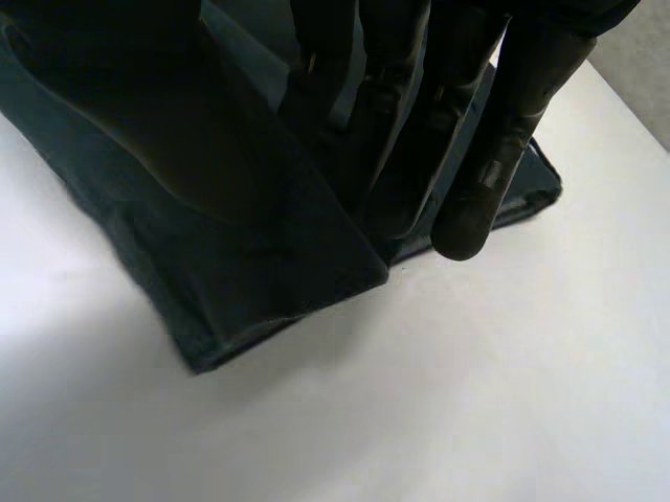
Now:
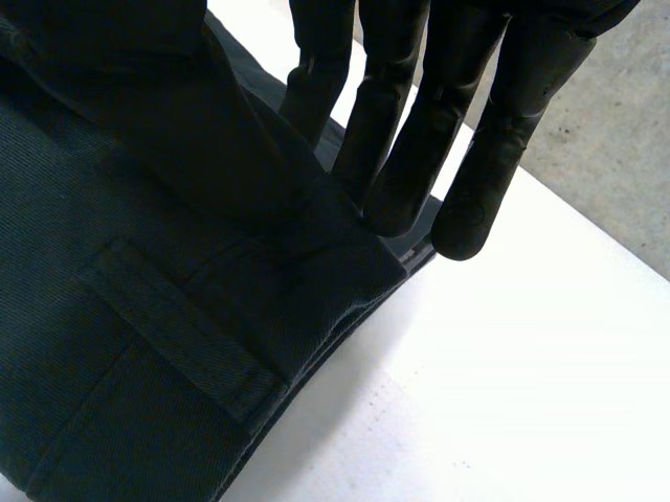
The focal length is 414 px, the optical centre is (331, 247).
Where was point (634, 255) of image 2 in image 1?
out of view
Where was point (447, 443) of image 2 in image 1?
[474, 334]
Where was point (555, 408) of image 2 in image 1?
[582, 340]
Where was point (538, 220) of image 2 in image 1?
[635, 177]
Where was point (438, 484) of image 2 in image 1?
[458, 358]
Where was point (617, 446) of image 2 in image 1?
[631, 385]
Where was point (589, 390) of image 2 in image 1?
[623, 337]
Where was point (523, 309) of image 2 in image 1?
[584, 254]
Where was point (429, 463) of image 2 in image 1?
[455, 342]
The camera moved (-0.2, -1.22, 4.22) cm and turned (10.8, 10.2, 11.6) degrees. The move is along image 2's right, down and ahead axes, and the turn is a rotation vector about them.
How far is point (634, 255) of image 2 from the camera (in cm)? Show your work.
Same point in image 1: out of view, so can't triangulate
Estimated depth ≈ 59.4 cm
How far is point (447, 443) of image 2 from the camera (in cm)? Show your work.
Same point in image 1: (474, 334)
Lens distortion: small
Corrected for the turn = (474, 334) rotated by (-10.8, -10.2, -11.6) degrees = (423, 389)
Parallax in y = 389 - 443 = -54 px
Pixels from centre = 389 - 247 = 142 px
Depth = (focal length × move down - pixels from centre × move ahead) / parallax = (414 × (-1.22) - 142 × 4.22) / (-54) = (-505.08 - 599.24) / (-54) = -1104.32 / (-54) = 20.5 cm
